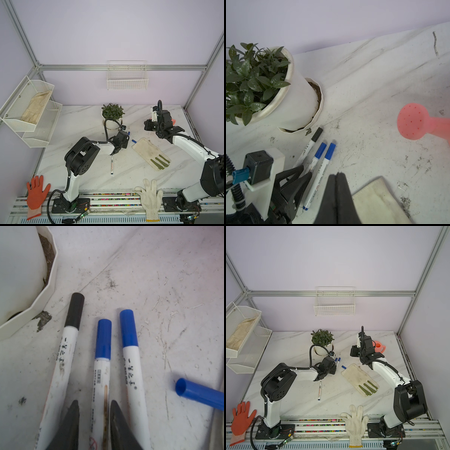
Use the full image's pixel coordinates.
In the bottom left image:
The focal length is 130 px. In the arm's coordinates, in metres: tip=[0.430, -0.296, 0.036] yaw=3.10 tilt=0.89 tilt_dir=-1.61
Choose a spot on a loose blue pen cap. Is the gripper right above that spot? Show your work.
Loose blue pen cap: at (202, 394)
Spot straight below the gripper: (94, 409)
Error right in the picture ≈ 0.083 m
Error up in the picture ≈ 0.008 m
Picture right, in the arm's axes = (cos(yaw), sin(yaw)) = (cos(3.10), sin(3.10)) = (-0.999, 0.042)
Picture up, in the arm's axes = (-sin(yaw), cos(yaw)) = (-0.042, -0.999)
Move = error right * picture right + error up * picture up = 0.083 * (-0.999, 0.042) + 0.008 * (-0.042, -0.999) = (-0.083, -0.005) m
New position = tip + move = (0.430, -0.296) + (-0.083, -0.005) = (0.347, -0.301) m
Distance to move = sqrt((-0.083)^2 + (-0.005)^2) = 0.083 m
Lined up (within 0.02 m)? 0.083 >= 0.02, so no
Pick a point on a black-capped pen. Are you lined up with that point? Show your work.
Black-capped pen: at (73, 313)
Spot straight below the gripper: (94, 409)
Error right in the picture ≈ -0.020 m
Error up in the picture ≈ 0.073 m
Picture right, in the arm's axes = (cos(yaw), sin(yaw)) = (cos(3.10), sin(3.10)) = (-0.999, 0.042)
Picture up, in the arm's axes = (-sin(yaw), cos(yaw)) = (-0.042, -0.999)
Move = error right * picture right + error up * picture up = -0.020 * (-0.999, 0.042) + 0.073 * (-0.042, -0.999) = (0.017, -0.074) m
New position = tip + move = (0.430, -0.296) + (0.017, -0.074) = (0.447, -0.370) m
Distance to move = sqrt(0.017^2 + (-0.074)^2) = 0.076 m
Lined up (within 0.02 m)? 0.076 >= 0.02, so no
